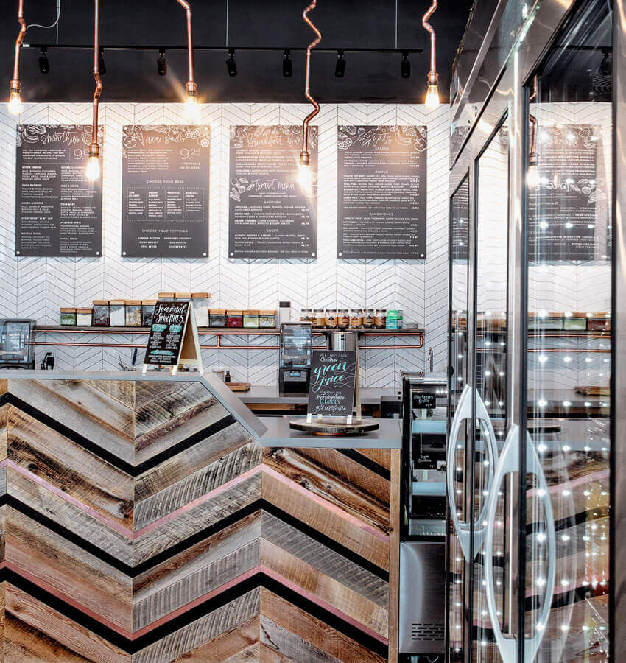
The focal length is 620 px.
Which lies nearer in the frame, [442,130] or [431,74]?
[431,74]

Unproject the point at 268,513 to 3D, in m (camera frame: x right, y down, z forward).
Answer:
(-0.17, 0.71, 2.44)

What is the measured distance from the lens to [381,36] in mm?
4684

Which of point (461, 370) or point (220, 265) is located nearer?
point (461, 370)

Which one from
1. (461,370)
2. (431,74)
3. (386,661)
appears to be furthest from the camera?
(431,74)

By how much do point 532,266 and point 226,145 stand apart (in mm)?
4560

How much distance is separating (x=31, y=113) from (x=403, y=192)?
127 inches

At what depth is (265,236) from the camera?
5.23m

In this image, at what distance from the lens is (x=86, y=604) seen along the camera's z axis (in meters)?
2.47

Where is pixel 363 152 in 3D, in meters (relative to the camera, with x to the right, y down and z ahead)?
(0.42, -1.49, 5.21)

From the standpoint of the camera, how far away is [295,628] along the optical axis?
242 cm

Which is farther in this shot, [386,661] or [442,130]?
[442,130]

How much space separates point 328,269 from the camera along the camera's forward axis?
5258 millimetres

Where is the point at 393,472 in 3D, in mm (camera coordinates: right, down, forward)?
(314, 550, 2434)

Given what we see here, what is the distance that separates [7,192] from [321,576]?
443 cm

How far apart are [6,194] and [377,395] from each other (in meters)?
3.55

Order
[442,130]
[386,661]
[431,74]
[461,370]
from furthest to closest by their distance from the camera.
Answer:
[442,130]
[431,74]
[386,661]
[461,370]

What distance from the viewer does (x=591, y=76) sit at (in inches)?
29.9

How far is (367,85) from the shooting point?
4898 millimetres

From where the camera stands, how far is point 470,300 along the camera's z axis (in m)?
1.70

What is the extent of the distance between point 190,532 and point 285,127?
3.73m

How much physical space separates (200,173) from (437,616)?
156 inches

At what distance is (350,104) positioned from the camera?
5242 mm
